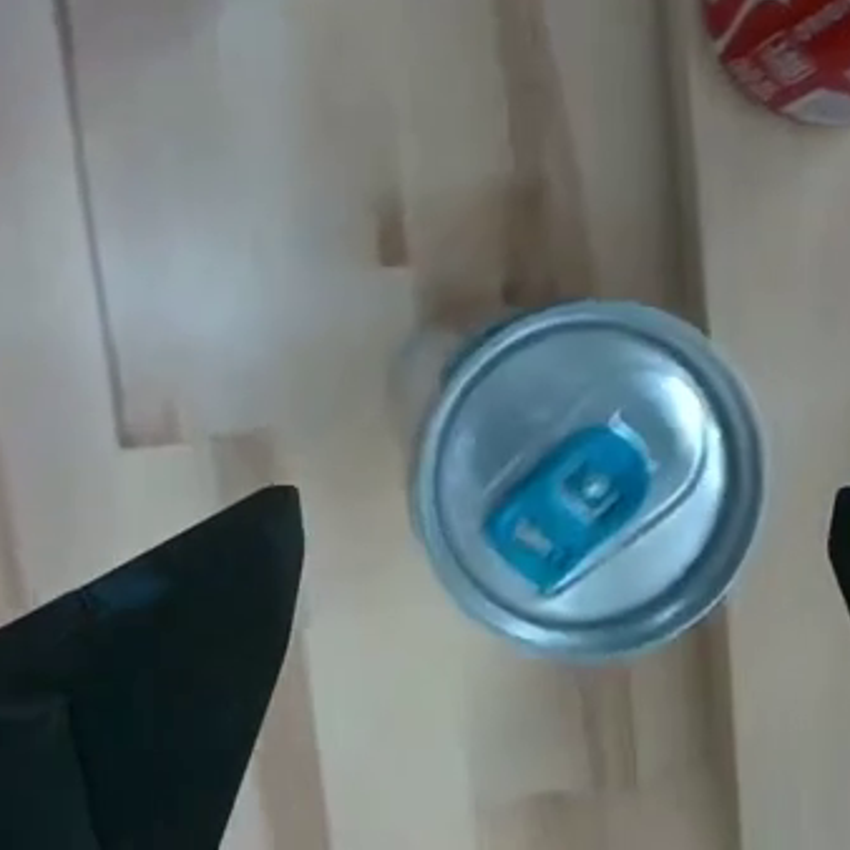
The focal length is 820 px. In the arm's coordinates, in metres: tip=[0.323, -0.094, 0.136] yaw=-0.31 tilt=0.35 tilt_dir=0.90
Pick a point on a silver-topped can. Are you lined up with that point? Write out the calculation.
Silver-topped can: pixel (579, 418)
Where the gripper would land: (577, 519)
Error right in the picture ≈ 0.000 m
Error up in the picture ≈ 0.015 m
Picture right, in the arm's axes = (cos(yaw), sin(yaw)) = (cos(-0.31), sin(-0.31)) = (0.952, -0.305)
Picture up, in the arm's axes = (-sin(yaw), cos(yaw)) = (0.305, 0.952)
Move = error right × picture right + error up × picture up = 0.000 × (0.952, -0.305) + 0.015 × (0.305, 0.952) = (0.005, 0.014) m
Goal = tip + move = (0.323, -0.094) + (0.005, 0.014) = (0.328, -0.080) m
Distance to move = √(0.005² + 0.014²) = 0.015 m
Lined up (within 0.02 m)? 0.015 < 0.02, so yes
